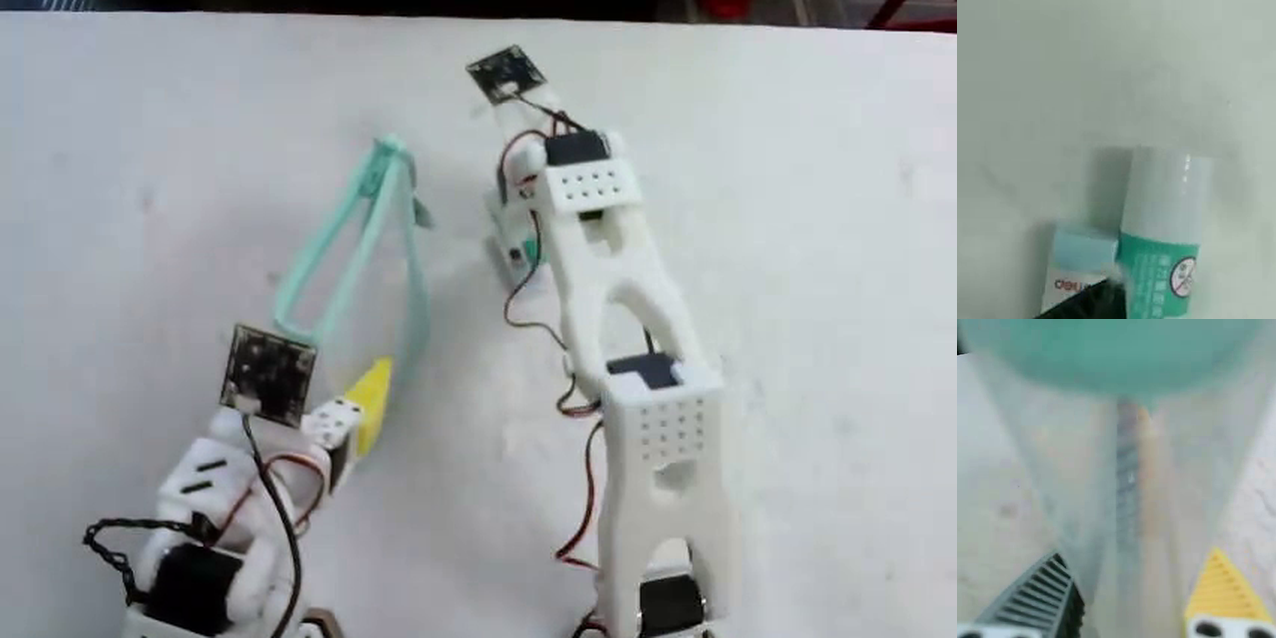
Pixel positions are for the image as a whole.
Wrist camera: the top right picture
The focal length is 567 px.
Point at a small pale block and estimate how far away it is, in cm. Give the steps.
Location: (1076, 266)
Endpoints: (1047, 266), (1108, 276)
Size in the image = √((1108 − 1047)² + (276 − 266)²) = 62 px
Real size ≈ 1.5 cm
Distance = focal length × real size / size in the image = 567 × 1.5 / 62 = 13.7 cm
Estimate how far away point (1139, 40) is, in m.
0.151
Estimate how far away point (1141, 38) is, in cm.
15.1
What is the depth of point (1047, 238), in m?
0.153
